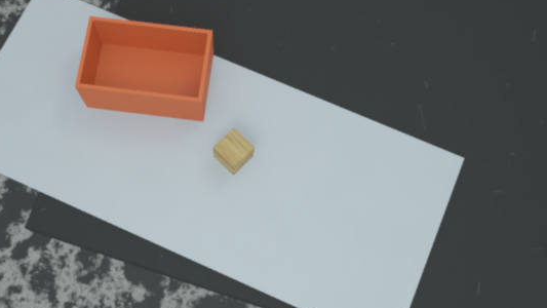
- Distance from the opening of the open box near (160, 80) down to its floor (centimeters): 5.9 cm
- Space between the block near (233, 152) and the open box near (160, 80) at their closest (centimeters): 4.4 cm
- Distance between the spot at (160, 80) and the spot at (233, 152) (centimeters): 15.2 cm
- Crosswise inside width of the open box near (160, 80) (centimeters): 8.8 cm
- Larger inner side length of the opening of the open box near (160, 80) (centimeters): 14.8 cm
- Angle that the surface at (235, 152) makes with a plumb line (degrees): 90 deg
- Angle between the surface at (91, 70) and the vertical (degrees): 1 deg
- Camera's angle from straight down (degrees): 19 deg
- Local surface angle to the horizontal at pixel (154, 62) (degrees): 0 deg
